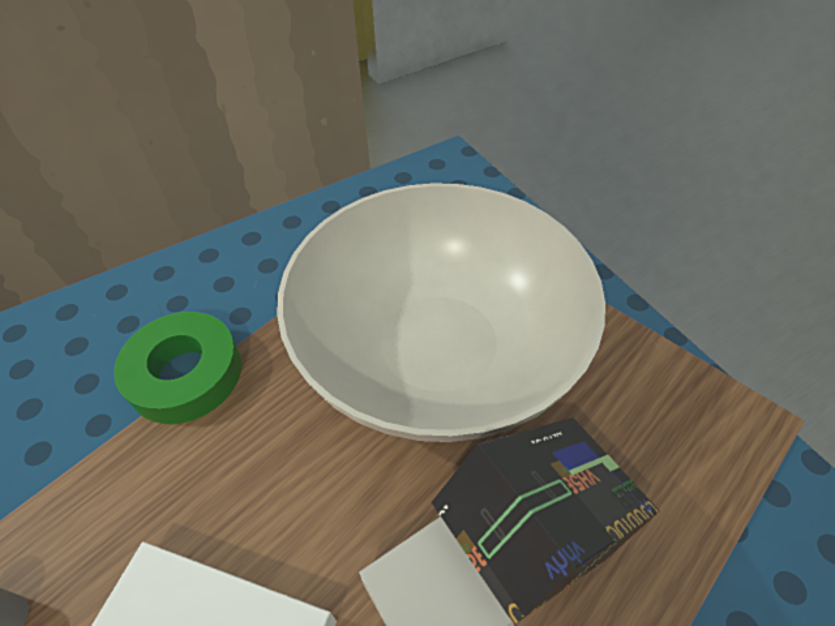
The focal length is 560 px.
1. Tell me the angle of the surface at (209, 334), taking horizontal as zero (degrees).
approx. 0 degrees
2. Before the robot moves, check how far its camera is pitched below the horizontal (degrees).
approx. 52 degrees
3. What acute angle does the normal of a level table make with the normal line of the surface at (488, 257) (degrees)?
approx. 43 degrees
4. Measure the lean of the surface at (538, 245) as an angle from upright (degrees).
approx. 25 degrees
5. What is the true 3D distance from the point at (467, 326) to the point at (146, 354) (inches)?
approx. 8 in
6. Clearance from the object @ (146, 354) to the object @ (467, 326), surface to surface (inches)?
approx. 2 in
